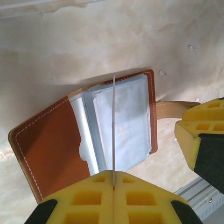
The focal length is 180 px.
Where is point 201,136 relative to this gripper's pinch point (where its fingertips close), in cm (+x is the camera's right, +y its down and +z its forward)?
(6.3, -1.7, 3.7)

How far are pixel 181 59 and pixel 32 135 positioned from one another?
18.0 centimetres

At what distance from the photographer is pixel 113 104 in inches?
6.40

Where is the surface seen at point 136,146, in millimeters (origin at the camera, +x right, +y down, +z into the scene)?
(26, 37, 200)

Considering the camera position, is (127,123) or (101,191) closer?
(101,191)

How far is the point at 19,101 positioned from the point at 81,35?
7.2 centimetres

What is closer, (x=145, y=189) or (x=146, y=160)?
(x=145, y=189)

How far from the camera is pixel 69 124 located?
0.144 m

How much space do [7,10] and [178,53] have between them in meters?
0.169

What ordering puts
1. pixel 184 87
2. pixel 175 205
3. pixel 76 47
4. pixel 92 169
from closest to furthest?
pixel 175 205, pixel 76 47, pixel 92 169, pixel 184 87

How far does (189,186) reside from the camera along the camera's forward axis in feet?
1.013

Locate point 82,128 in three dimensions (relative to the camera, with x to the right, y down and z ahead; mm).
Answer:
(-25, 14, 157)

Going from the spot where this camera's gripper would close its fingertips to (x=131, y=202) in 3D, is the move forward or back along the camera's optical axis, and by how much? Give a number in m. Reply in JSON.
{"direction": "back", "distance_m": 0.022}

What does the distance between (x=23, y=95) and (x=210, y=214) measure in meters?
0.428

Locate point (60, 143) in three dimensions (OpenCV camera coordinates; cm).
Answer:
(-3.9, 2.3, 13.7)

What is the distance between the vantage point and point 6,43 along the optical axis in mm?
127

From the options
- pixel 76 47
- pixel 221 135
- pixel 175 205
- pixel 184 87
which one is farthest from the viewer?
pixel 184 87

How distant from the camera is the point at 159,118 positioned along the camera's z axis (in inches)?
8.66

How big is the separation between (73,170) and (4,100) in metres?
0.076

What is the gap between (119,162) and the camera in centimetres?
19.2

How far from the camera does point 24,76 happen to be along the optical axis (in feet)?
0.452

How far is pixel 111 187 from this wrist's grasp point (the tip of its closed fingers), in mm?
22

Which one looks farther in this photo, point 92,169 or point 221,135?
point 92,169

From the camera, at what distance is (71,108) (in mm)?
146

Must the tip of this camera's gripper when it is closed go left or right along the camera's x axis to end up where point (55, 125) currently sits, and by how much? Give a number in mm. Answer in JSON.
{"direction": "left", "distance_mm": 42}

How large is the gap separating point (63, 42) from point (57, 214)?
4.98 inches

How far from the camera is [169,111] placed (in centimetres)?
21.8
